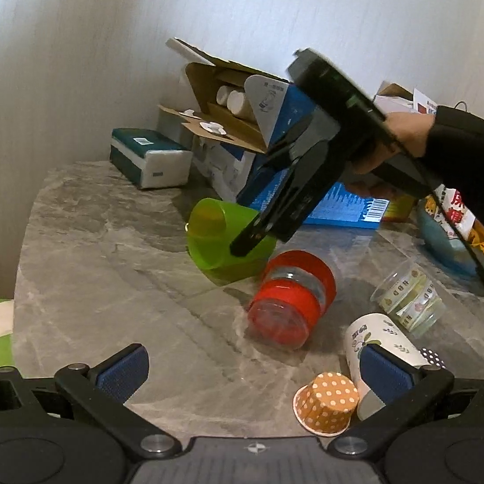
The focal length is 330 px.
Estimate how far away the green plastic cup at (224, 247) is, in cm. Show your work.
Actual size ≈ 8.3 cm
Edges: (211, 281), (242, 206)
Apparent size = √((242 − 211)² + (281 − 206)²) = 81 px
Depth = focal length × actual size / apparent size = 330 × 8.3 / 81 = 33.8 cm
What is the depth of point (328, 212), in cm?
52.5
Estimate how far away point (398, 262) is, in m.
0.51
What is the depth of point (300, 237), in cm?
48.0
